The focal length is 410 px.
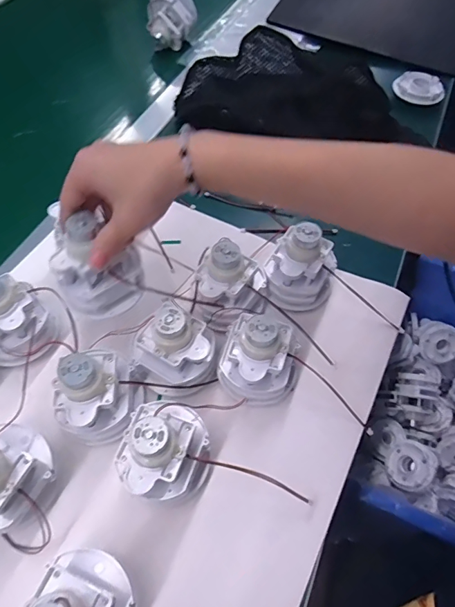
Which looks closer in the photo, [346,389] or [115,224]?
[115,224]

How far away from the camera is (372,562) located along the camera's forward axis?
463 mm

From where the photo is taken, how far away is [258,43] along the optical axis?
478mm

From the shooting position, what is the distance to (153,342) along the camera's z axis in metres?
0.324

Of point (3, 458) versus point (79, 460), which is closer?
point (3, 458)

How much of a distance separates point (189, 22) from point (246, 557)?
0.726 m

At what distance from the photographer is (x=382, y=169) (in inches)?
10.10

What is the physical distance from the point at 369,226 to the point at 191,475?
21.5 centimetres

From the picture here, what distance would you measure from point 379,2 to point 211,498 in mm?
897

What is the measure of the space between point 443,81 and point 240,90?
12.77 inches

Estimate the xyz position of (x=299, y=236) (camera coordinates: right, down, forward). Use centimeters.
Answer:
(6.2, -5.8, 35.5)

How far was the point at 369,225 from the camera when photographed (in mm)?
279

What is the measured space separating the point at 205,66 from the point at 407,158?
0.374 meters

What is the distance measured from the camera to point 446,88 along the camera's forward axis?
595 millimetres

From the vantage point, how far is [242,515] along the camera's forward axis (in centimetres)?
32.4

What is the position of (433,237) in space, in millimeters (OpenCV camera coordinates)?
(129, -41, 259)

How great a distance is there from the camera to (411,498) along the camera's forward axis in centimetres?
62.9

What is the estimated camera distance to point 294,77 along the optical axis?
1.584 feet

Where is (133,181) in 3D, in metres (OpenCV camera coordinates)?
(-0.062, -0.080, 0.271)

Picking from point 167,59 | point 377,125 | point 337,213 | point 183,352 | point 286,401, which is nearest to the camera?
point 337,213

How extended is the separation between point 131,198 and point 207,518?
24.9cm

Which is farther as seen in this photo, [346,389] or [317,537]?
[346,389]

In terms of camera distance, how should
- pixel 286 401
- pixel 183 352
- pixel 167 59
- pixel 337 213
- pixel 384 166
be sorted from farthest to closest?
pixel 167 59, pixel 286 401, pixel 183 352, pixel 337 213, pixel 384 166
